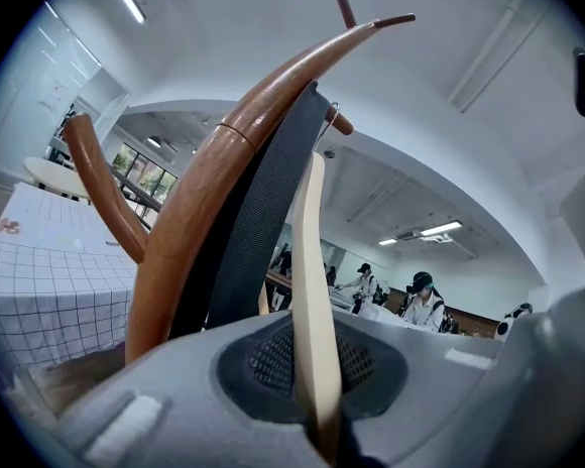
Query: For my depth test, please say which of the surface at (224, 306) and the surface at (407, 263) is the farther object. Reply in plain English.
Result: Seen from the camera, of the surface at (224, 306) and the surface at (407, 263) the further one is the surface at (407, 263).
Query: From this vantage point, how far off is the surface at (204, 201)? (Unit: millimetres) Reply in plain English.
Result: From the viewpoint of this photo, the surface at (204, 201) is 75 mm away.
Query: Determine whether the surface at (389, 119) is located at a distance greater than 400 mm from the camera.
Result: yes
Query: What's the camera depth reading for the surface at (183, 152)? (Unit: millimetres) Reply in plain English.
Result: Measured from the camera, the surface at (183, 152) is 4404 mm away.
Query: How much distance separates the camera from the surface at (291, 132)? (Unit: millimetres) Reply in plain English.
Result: The range from the camera to the surface at (291, 132) is 94 mm.
